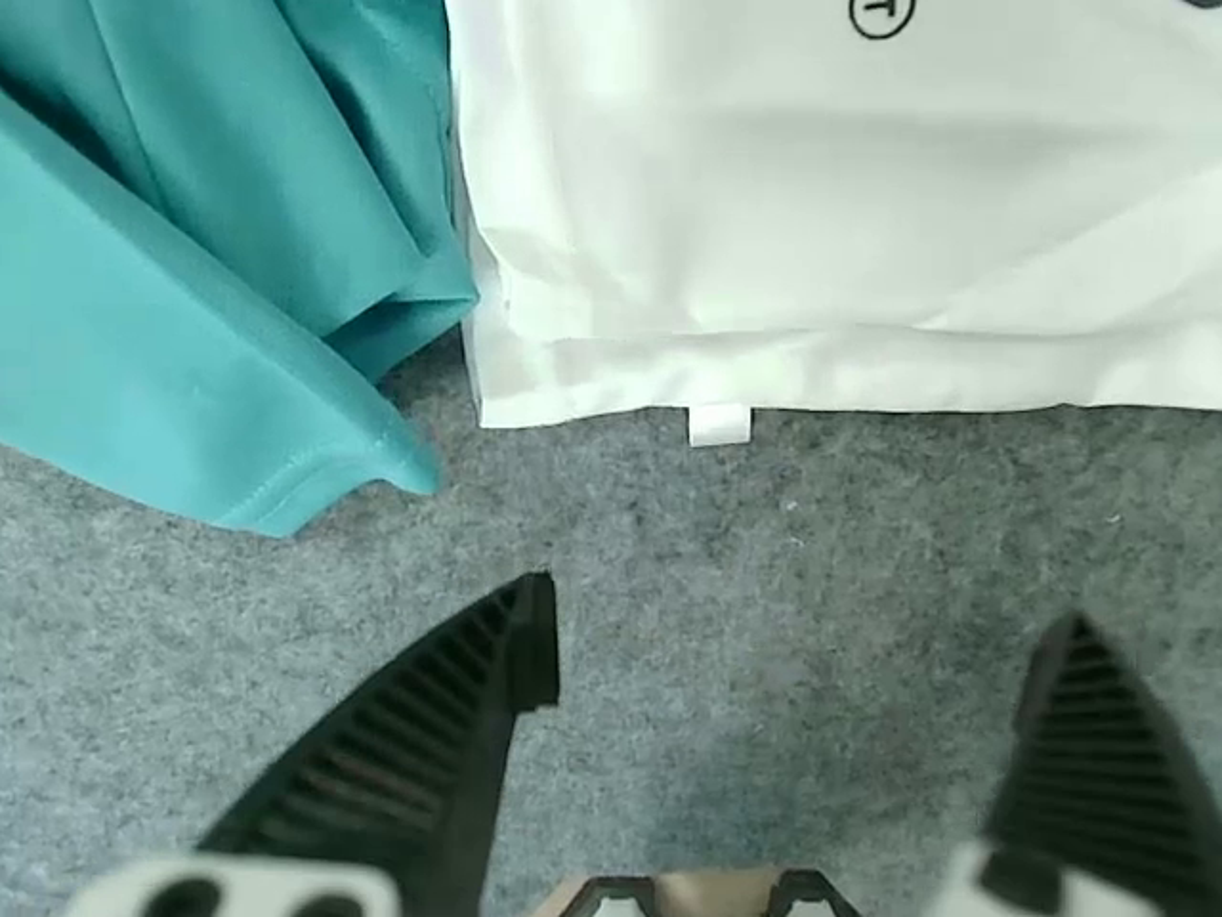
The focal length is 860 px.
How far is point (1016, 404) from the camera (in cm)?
18.8
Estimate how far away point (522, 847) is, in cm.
23.6
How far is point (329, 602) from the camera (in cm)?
21.3
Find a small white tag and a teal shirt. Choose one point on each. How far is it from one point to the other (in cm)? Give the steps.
Small white tag: at (715, 425), depth ≈ 19.2 cm
Teal shirt: at (231, 247), depth ≈ 13.2 cm
Gap in the image plane ≈ 8.5 cm
Depth gap = 19.2 - 13.2 = 6.0 cm
Distance = sqrt(gap in the image plane^2 + depth gap^2) = sqrt(8.5^2 + 6.0^2) = 10.4 cm
